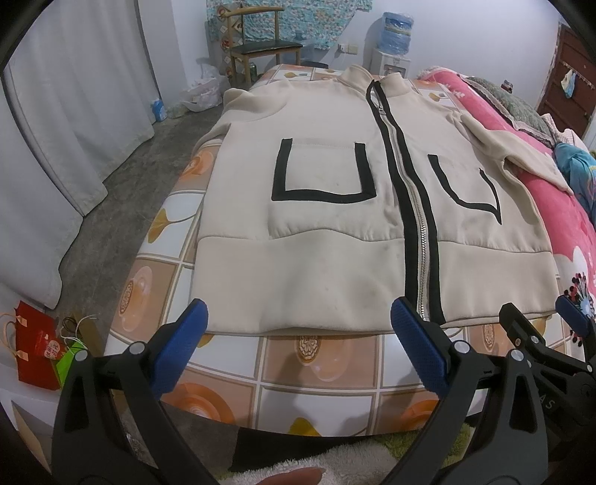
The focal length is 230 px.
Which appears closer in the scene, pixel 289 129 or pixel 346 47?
pixel 289 129

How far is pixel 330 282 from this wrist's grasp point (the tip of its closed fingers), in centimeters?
6.9

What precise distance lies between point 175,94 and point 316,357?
1.927 meters

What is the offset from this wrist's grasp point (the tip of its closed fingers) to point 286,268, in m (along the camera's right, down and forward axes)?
(-0.012, -0.007, 0.075)

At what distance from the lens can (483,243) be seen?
0.220 metres

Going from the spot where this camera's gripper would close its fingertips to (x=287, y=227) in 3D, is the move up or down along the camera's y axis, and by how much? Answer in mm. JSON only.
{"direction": "up", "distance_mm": 45}

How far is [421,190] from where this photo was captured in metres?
0.251

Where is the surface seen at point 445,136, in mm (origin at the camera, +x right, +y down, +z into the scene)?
(295, -206, 362)

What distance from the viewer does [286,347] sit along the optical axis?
17.7cm

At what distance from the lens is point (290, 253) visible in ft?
0.704

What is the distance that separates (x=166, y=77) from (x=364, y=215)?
1863mm

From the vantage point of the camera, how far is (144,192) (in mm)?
942

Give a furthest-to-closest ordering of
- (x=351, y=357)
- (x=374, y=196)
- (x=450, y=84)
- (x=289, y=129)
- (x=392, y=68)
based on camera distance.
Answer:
(x=392, y=68) → (x=450, y=84) → (x=289, y=129) → (x=374, y=196) → (x=351, y=357)

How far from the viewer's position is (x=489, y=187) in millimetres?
277

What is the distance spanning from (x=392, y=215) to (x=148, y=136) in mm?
1585

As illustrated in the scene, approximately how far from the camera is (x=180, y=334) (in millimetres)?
77

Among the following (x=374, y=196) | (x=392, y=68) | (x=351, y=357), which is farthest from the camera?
(x=392, y=68)

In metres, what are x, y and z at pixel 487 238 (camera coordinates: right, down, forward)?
(0.241, 0.001, 0.223)

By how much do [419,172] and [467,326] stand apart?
8.39 inches

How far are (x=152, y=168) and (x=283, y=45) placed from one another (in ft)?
3.634

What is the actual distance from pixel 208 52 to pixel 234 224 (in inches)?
82.54

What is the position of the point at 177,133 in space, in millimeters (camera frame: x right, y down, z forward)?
(-784, -665, 1202)

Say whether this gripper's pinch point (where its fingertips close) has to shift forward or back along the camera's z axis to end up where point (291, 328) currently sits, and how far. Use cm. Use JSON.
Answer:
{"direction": "forward", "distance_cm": 4.7}

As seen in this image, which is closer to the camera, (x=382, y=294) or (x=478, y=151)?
(x=382, y=294)

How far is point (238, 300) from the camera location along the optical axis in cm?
19.0

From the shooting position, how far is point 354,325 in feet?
0.572

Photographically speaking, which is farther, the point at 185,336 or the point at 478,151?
the point at 478,151
